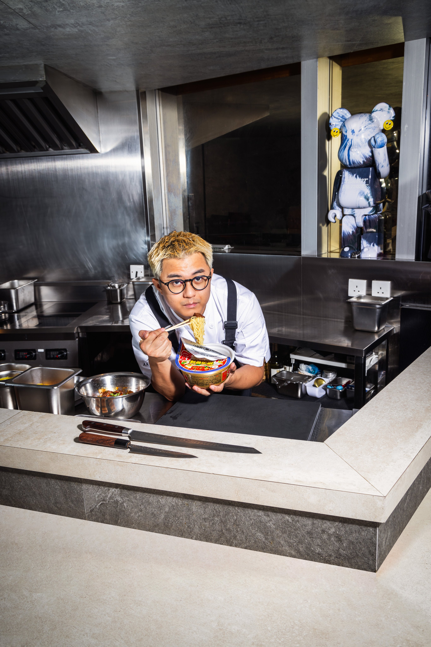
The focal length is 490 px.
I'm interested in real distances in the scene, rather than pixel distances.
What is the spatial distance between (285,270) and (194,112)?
4.45ft

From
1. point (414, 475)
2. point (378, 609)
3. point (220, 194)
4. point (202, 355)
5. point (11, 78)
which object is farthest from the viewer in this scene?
point (220, 194)

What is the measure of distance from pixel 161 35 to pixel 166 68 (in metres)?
0.63

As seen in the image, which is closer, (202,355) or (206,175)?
(202,355)

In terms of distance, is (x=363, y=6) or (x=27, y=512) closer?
(x=27, y=512)

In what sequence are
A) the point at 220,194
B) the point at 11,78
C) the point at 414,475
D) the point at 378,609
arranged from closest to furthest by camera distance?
the point at 378,609 < the point at 414,475 < the point at 11,78 < the point at 220,194

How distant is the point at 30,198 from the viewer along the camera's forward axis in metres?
3.69

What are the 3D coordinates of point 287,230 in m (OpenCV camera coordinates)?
(0.45, -0.59, 3.13)

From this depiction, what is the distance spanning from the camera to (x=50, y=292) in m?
3.75

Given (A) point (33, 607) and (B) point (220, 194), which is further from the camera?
(B) point (220, 194)

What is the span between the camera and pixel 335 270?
9.38 ft

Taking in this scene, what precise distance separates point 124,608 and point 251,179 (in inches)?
109

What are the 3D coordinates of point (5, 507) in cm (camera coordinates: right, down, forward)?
(-55, 48, 130)

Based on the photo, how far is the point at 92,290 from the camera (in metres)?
3.66

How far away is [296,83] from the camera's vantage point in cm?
297

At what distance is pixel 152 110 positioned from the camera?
11.5 ft

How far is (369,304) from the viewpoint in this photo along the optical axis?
255cm

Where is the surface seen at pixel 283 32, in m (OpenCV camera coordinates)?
(0.31, -1.34, 2.28)

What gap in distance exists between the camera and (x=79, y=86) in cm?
318

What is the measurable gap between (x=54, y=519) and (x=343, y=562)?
0.70m

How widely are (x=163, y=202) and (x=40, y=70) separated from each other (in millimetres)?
1226

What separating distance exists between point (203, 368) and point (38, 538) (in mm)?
570

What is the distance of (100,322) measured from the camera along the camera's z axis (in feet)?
9.63
